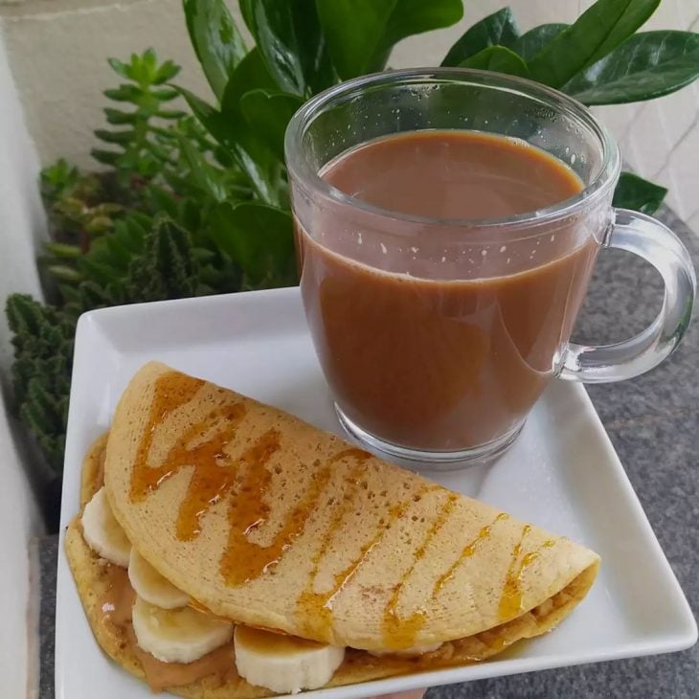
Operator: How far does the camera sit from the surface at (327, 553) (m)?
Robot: 0.327
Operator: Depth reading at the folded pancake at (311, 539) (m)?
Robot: 0.330
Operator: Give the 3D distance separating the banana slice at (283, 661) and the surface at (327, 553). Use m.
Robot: 0.035
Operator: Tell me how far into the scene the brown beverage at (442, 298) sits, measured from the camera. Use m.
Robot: 0.324
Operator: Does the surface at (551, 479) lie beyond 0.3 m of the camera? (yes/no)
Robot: yes
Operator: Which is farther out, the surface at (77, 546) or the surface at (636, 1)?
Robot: surface at (636, 1)
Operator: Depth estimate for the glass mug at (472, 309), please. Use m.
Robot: 0.327
